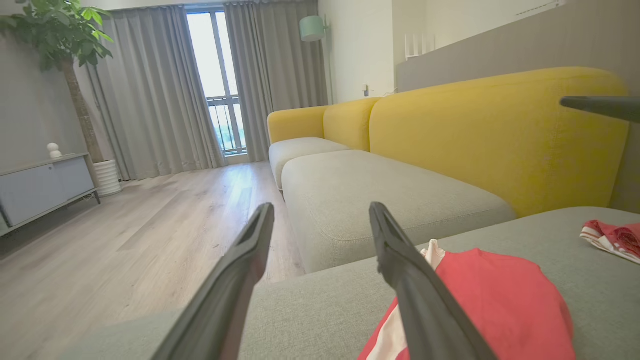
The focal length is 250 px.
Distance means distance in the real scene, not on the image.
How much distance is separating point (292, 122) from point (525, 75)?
7.344 ft

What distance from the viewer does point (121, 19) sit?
9.064 ft

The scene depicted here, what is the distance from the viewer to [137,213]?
6.290ft

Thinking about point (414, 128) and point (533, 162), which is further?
point (414, 128)

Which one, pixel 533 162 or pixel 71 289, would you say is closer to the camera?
pixel 533 162

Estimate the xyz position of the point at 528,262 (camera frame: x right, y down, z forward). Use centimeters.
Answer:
(26.0, 9.0, 29.6)

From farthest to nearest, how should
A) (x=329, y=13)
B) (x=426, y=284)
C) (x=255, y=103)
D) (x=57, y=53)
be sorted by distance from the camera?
(x=255, y=103) → (x=329, y=13) → (x=57, y=53) → (x=426, y=284)

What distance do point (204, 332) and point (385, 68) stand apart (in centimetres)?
212.3

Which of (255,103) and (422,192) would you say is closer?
(422,192)

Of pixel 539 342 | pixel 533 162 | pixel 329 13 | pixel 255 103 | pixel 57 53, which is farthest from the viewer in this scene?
pixel 255 103

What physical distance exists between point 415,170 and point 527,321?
2.640 feet

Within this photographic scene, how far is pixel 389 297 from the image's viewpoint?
317 millimetres

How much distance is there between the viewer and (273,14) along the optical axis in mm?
3125

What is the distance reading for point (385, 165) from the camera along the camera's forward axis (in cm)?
106.0

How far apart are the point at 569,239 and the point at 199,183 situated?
2.861 metres

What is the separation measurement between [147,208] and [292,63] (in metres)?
2.539

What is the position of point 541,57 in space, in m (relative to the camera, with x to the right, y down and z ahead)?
(0.791, -0.479, 0.833)

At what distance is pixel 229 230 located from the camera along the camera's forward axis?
1.453 meters

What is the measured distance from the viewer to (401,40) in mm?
1703

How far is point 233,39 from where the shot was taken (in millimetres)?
3108

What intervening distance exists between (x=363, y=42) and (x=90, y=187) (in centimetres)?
280.0

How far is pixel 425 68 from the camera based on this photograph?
4.812ft

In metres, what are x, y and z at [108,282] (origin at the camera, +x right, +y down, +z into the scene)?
(-0.942, 0.408, 1.049)
